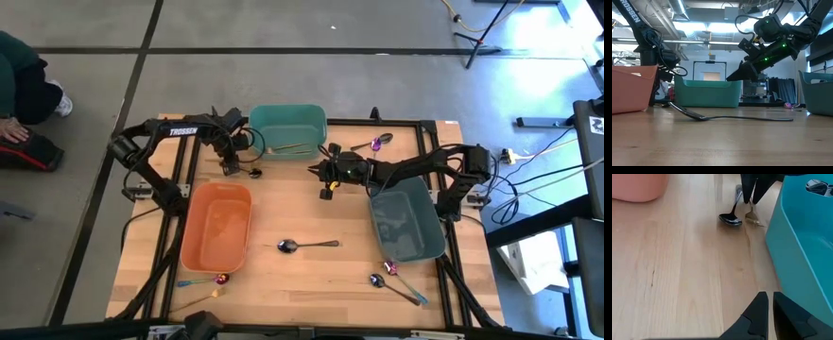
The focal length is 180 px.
nearer to end effector the spoon at pixel (730, 220) vs the fork at pixel (754, 220): the spoon
